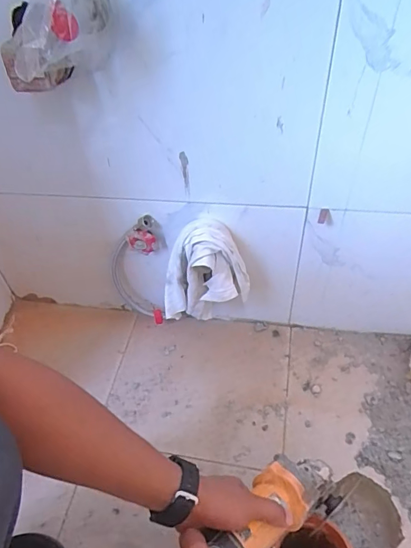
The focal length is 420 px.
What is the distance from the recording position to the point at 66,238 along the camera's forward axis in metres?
0.763

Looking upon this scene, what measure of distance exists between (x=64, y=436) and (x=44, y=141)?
0.486 meters

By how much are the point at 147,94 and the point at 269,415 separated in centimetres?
52.7

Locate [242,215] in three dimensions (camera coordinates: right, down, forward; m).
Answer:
(0.056, -0.089, 0.639)

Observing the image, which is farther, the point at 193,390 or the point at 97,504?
the point at 193,390

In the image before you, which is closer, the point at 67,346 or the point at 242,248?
the point at 242,248

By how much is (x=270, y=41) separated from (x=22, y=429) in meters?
0.471

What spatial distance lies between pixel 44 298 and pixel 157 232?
36.1 centimetres

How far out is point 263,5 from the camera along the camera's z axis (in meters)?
0.435

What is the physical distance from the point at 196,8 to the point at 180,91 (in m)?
0.102

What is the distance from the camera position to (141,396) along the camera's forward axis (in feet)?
2.422

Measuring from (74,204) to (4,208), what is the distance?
0.134m

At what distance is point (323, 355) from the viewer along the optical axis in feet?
2.553

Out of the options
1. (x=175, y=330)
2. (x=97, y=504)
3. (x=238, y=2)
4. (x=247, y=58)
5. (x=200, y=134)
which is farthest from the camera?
(x=175, y=330)

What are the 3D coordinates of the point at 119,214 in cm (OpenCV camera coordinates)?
(-14.1, -9.8, 69.2)

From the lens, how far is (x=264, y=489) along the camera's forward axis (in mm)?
524

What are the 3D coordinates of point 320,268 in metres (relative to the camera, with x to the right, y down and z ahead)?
(0.190, -0.010, 0.699)

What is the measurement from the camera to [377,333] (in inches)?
31.56

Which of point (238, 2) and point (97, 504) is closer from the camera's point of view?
point (238, 2)

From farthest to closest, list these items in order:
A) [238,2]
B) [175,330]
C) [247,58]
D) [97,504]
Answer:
1. [175,330]
2. [97,504]
3. [247,58]
4. [238,2]

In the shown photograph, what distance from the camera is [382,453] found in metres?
0.653

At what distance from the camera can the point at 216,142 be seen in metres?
0.564

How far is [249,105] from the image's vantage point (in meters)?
0.511
